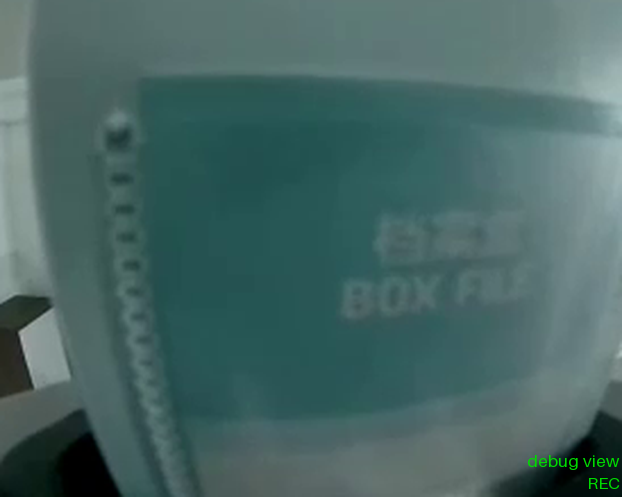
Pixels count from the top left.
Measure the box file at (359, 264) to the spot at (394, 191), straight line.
1.1 centimeters
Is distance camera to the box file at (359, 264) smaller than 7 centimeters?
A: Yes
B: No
A
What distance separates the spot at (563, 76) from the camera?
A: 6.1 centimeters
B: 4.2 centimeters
B
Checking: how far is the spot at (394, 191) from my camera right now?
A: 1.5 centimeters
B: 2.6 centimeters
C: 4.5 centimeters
C
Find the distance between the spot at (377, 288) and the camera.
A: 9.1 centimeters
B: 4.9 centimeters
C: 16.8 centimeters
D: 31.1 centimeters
B
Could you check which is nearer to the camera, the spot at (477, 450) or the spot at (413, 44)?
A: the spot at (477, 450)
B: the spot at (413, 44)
B
